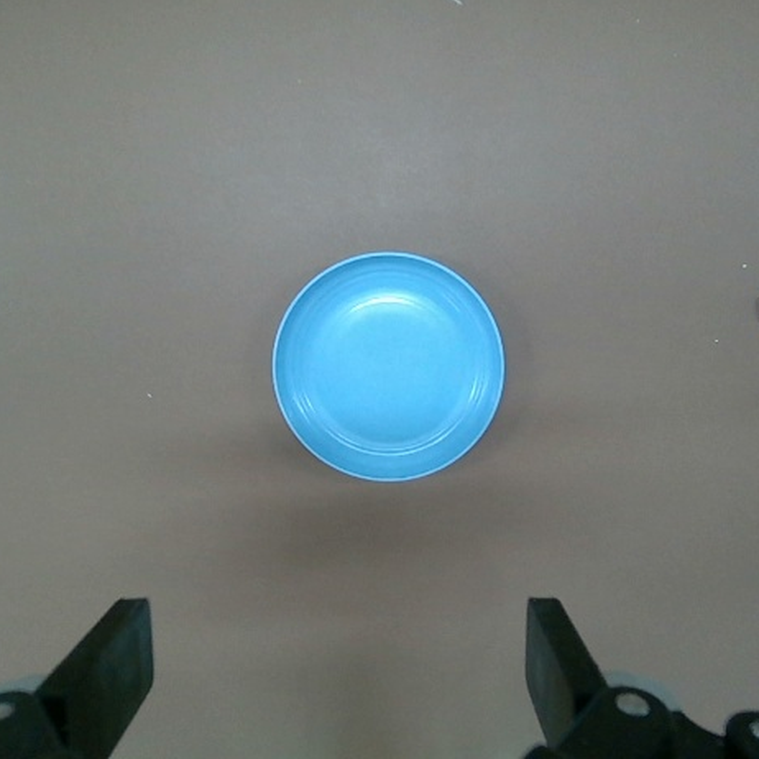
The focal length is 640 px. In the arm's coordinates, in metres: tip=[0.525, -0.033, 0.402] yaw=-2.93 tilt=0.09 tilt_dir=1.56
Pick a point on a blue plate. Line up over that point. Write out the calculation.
Blue plate: pixel (388, 352)
Going straight down, the gripper lands at: (378, 364)
Offset right in the picture: about 0.009 m
Offset up in the picture: about 0.010 m
Picture right, in the arm's axes = (cos(yaw), sin(yaw)) = (cos(-2.93), sin(-2.93)) = (-0.978, -0.210)
Picture up, in the arm's axes = (-sin(yaw), cos(yaw)) = (0.210, -0.978)
Move = offset right * picture right + offset up * picture up = 0.009 * (-0.978, -0.210) + 0.010 * (0.210, -0.978) = (-0.007, -0.012) m
Target = tip + move = (0.525, -0.033) + (-0.007, -0.012) = (0.518, -0.045) m
Length of the move = sqrt((-0.007)^2 + (-0.012)^2) = 0.014 m
Already lined up (within 0.02 m)? 0.014 < 0.02, so yes
